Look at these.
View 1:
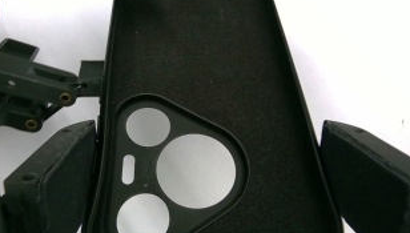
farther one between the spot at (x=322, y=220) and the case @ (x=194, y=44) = The case @ (x=194, y=44)
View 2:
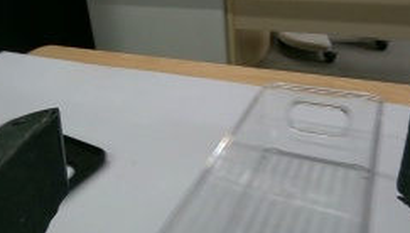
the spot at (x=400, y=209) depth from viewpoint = 0.289 meters
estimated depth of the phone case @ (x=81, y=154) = 0.381 meters
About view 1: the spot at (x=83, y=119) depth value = 0.225 meters
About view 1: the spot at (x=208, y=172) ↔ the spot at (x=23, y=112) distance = 0.136 meters
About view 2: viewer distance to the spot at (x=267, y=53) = 2.143 meters
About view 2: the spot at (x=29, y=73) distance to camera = 0.594 meters
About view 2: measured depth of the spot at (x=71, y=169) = 0.363 meters
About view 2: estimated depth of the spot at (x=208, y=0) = 1.566 meters
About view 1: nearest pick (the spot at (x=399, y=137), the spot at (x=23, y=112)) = The spot at (x=23, y=112)
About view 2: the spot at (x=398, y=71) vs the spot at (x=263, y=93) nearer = The spot at (x=263, y=93)
